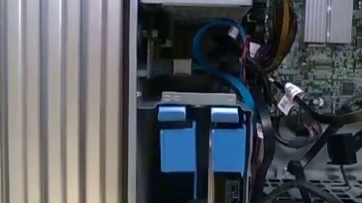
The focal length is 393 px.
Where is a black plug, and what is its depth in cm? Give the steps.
Position in the image: (339, 147)
Opposite edges: (342, 134), (342, 164)
Apparent span = 164 - 134 = 30 px
Actual span ≈ 1.4 cm
Distance from the camera = focal length * actual span / apparent span = 393 * 1.4 / 30 = 18.3 cm
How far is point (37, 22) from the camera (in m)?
0.378
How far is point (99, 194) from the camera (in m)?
0.393
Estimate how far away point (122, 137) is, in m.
0.388
